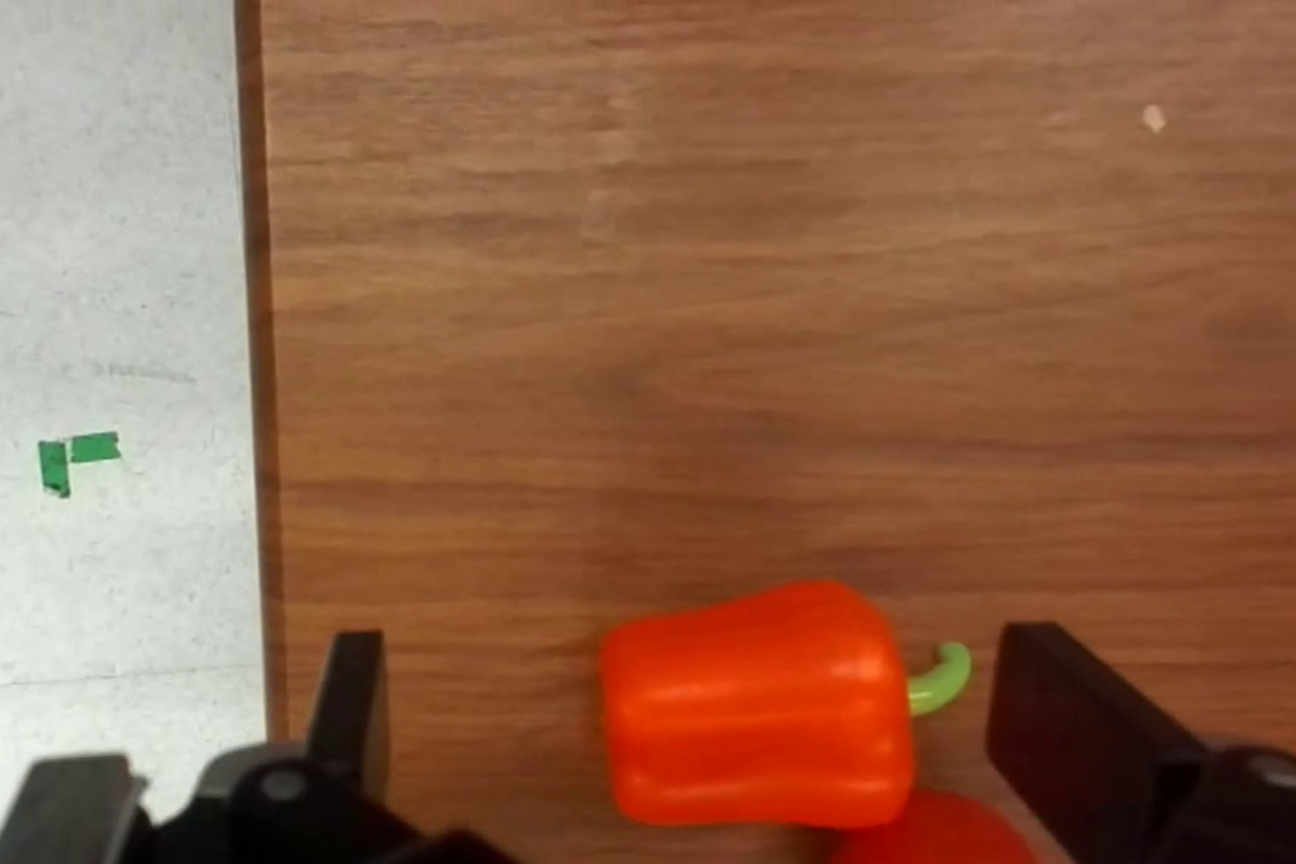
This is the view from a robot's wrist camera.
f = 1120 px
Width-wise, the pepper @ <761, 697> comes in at 0.045 m.
